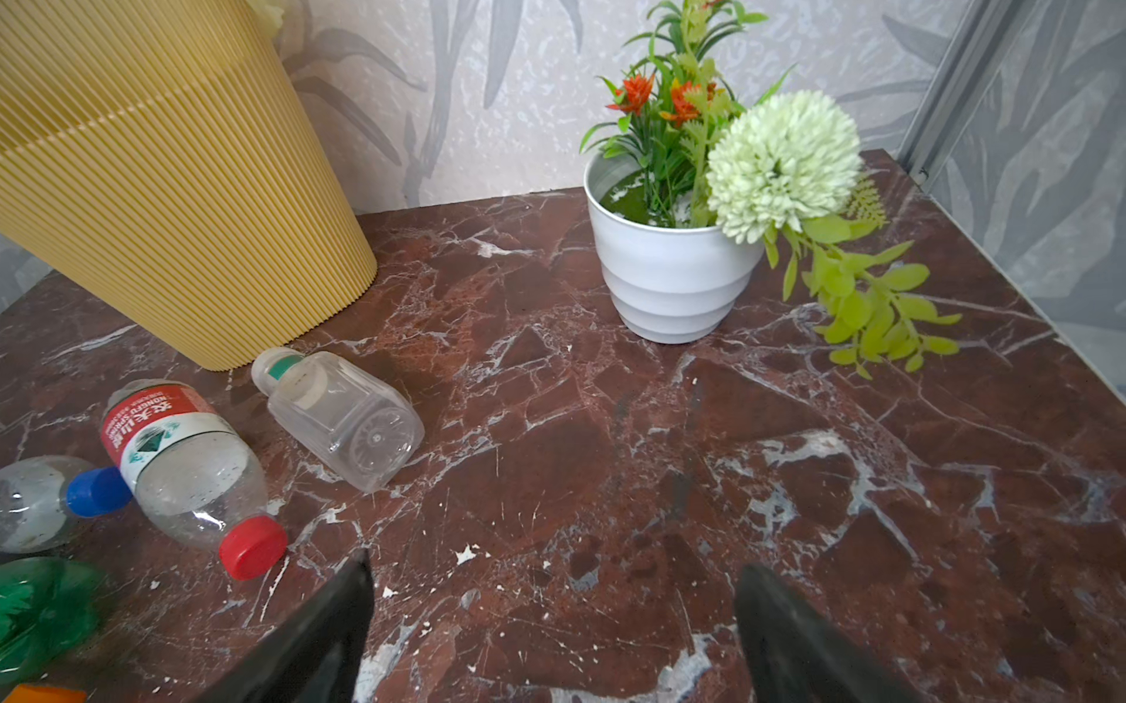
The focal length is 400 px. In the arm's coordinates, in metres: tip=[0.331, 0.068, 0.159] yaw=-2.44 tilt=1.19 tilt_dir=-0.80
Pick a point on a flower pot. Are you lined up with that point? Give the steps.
Flower pot: pixel (678, 274)
Going straight down, the gripper lands at: (593, 658)
Offset right in the picture ≈ 0.074 m
Offset up in the picture ≈ 0.170 m
Picture right, in the arm's axes = (cos(yaw), sin(yaw)) = (cos(-2.44), sin(-2.44)) = (-0.764, -0.645)
Picture up, in the arm's axes = (-sin(yaw), cos(yaw)) = (0.645, -0.764)
Move = offset right * picture right + offset up * picture up = 0.074 * (-0.764, -0.645) + 0.170 * (0.645, -0.764) = (0.053, -0.178) m
Target = tip + move = (0.331, 0.068) + (0.053, -0.178) = (0.384, -0.110) m
Length of the move = sqrt(0.053^2 + (-0.178)^2) = 0.186 m
Lined up (within 0.02 m)? 0.186 >= 0.02, so no
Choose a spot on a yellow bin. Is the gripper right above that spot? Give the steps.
Yellow bin: pixel (170, 188)
Going straight down, the gripper lands at: (593, 658)
Offset right in the picture ≈ -0.260 m
Offset up in the picture ≈ 0.241 m
Picture right, in the arm's axes = (cos(yaw), sin(yaw)) = (cos(-2.44), sin(-2.44)) = (-0.764, -0.645)
Picture up, in the arm's axes = (-sin(yaw), cos(yaw)) = (0.645, -0.764)
Move = offset right * picture right + offset up * picture up = -0.260 * (-0.764, -0.645) + 0.241 * (0.645, -0.764) = (0.354, -0.016) m
Target = tip + move = (0.331, 0.068) + (0.354, -0.016) = (0.685, 0.052) m
Length of the move = sqrt(0.354^2 + (-0.016)^2) = 0.354 m
Lined up (within 0.02 m)? 0.354 >= 0.02, so no
